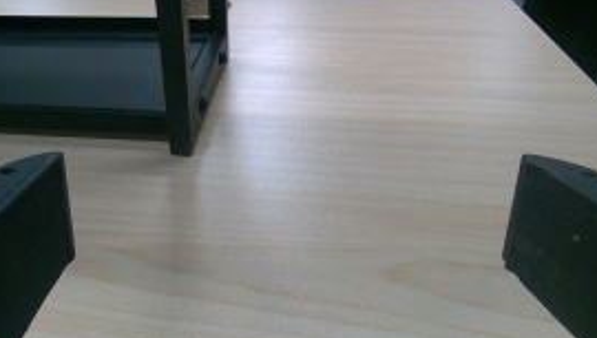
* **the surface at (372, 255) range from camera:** 0.203 m
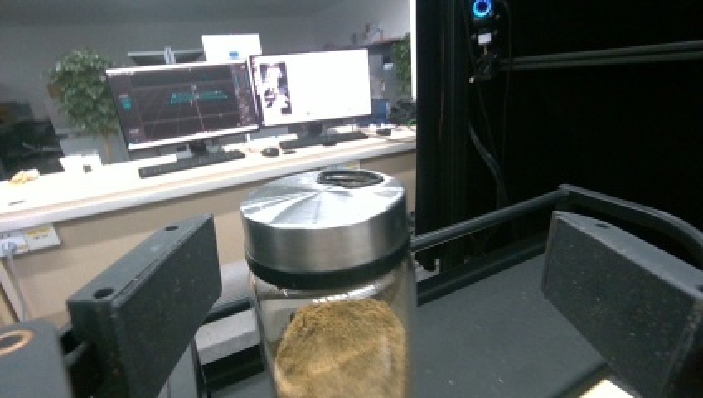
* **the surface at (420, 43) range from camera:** 1.390 m
